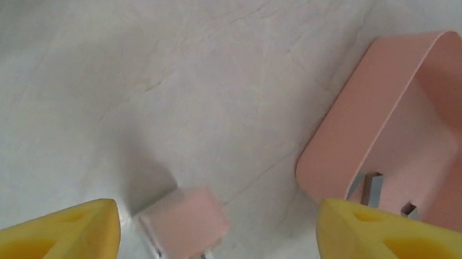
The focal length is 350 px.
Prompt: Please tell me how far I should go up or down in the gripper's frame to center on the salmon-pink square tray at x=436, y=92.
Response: down by 4.7 cm

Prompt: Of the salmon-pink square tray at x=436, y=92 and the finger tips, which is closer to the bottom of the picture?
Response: the finger tips

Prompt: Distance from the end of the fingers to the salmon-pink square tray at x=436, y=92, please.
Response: approx 23.5 cm

